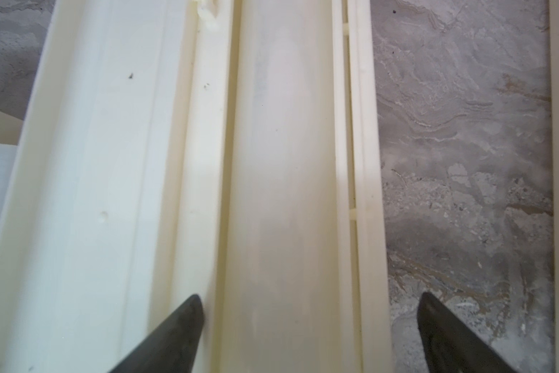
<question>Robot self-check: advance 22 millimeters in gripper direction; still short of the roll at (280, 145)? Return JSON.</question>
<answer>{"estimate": true}</answer>
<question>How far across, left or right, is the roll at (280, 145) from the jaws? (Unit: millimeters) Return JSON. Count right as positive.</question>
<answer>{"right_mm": -16}</answer>
